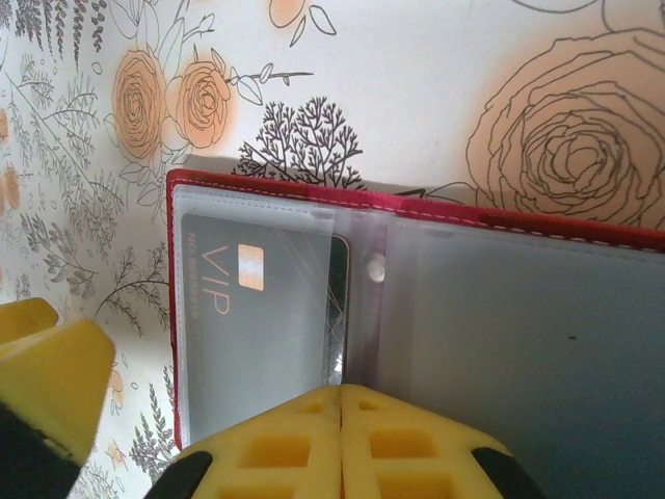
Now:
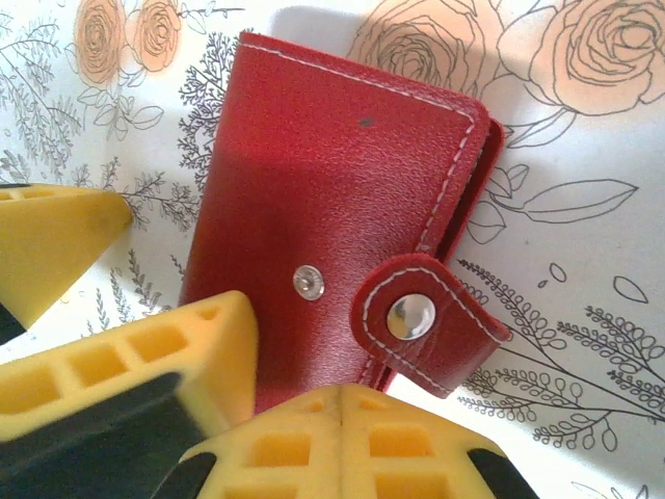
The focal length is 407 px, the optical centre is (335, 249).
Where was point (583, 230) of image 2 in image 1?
out of view
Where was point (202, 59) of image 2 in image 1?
[258, 136]
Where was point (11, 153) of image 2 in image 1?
[58, 226]
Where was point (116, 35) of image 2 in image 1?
[157, 105]
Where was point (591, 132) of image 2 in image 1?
out of view
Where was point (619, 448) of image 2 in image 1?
out of view
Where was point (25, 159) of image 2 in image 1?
[71, 234]
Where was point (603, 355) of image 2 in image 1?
out of view
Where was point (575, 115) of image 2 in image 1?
out of view
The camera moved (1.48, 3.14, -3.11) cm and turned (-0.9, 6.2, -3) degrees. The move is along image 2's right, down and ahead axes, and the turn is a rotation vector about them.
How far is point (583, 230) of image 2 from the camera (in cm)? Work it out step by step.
Same point in image 1: out of view, so can't triangulate
Depth by eye ≈ 8.4 cm
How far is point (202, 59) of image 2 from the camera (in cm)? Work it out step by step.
Same point in image 1: (258, 136)
Lens distortion: small
Without the rotation = (258, 136) rotated by (0.9, -6.2, 3) degrees = (217, 121)
Disparity in y = 121 - 59 = 62 px
Pixels from centre = 121 - 249 = -128 px
Depth = (focal length · move down - pixels from centre · move ahead) / disparity = (407 · 3.14 - (-128) · (-3.11)) / 62 = (1277.98 - 398.08) / 62 = 879.9 / 62 = 14.2 cm
